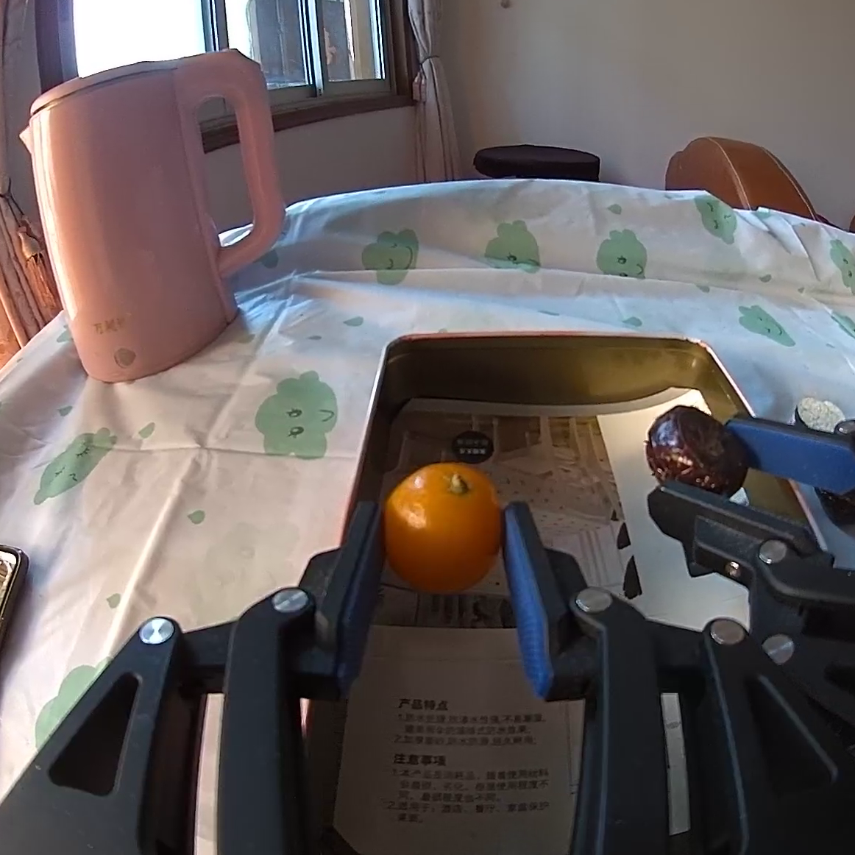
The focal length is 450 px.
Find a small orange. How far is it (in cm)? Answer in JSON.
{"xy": [444, 511], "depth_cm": 10.9}
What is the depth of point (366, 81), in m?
1.634
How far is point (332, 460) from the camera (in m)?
0.200
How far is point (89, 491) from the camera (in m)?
0.184
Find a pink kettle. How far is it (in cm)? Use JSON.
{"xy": [142, 265], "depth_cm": 23.8}
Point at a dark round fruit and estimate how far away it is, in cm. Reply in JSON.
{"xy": [689, 448], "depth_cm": 11.7}
